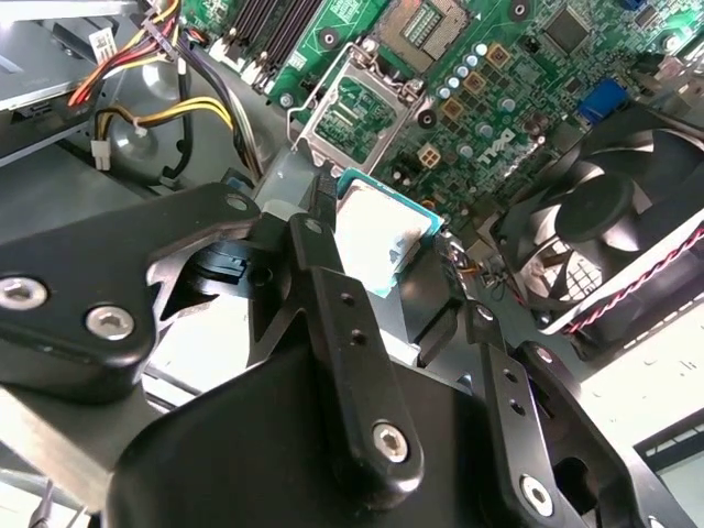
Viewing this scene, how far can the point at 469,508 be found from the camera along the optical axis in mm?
68

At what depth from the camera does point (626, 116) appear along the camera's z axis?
0.203m

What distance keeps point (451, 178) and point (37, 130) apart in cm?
24.0

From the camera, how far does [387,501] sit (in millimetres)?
60

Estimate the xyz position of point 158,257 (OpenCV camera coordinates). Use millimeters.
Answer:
(-35, -1, 80)

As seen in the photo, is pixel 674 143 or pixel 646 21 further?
pixel 646 21

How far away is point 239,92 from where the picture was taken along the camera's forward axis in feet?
0.900

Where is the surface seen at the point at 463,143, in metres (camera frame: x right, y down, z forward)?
(0.071, -0.075, 0.275)

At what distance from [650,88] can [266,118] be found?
0.224 metres

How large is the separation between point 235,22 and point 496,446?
0.251m

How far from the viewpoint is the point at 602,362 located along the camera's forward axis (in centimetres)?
16.6

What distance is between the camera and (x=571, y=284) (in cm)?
18.5

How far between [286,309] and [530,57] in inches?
9.08

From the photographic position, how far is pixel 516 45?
0.804 ft

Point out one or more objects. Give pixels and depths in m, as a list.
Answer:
- fan [601, 237]: 0.180 m

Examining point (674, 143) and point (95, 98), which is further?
point (95, 98)

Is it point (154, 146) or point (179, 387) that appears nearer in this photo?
point (179, 387)

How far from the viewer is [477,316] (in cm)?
12.0
